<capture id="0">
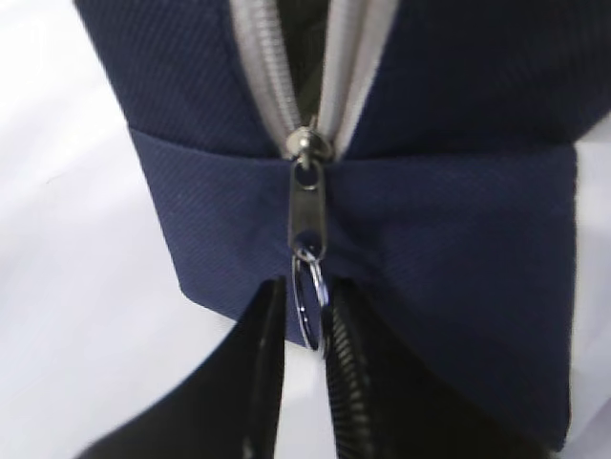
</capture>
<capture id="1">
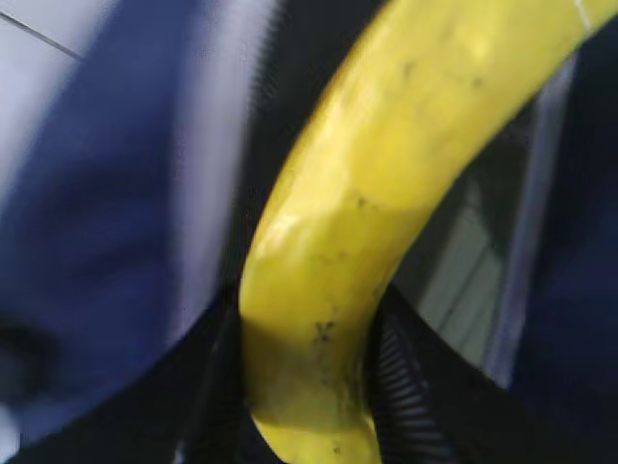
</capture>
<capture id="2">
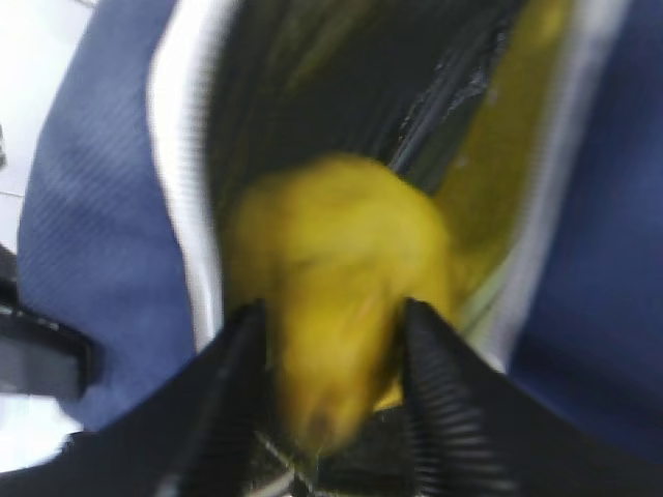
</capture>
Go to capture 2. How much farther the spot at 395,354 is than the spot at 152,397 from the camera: 0.04 meters.
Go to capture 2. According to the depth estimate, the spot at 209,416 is 0.08 meters from the camera.
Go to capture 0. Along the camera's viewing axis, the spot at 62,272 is 0.23 meters out.
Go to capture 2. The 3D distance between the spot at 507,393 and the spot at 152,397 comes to 0.06 meters.
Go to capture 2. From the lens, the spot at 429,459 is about 0.10 meters away.
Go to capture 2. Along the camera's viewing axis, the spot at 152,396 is 0.08 meters out.
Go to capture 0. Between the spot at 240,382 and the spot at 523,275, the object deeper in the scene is the spot at 523,275.
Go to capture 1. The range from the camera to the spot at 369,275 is 0.09 meters.
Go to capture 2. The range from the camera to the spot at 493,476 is 0.06 meters.
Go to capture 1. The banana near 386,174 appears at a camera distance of 0.08 meters.
